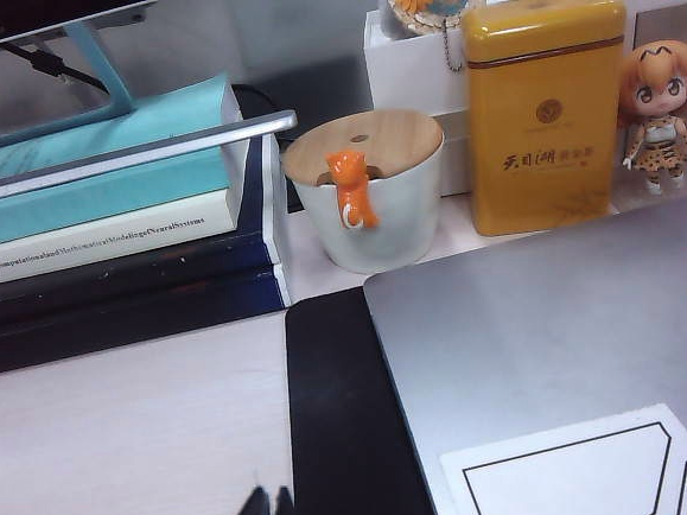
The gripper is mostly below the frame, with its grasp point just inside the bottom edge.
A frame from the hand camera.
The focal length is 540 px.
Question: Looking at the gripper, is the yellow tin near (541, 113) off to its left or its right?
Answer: right

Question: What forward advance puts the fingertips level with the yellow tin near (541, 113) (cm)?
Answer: 26.5 centimetres

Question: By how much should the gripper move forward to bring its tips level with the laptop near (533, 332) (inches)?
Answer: 5.9 inches

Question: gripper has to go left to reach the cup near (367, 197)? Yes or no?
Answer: no

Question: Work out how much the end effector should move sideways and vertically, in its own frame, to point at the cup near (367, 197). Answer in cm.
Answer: 2.8 centimetres right / 3.9 centimetres down

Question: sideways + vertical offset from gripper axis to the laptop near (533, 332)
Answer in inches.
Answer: 4.2 inches right / 2.9 inches down

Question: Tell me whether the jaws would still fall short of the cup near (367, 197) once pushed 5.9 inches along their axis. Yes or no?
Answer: yes

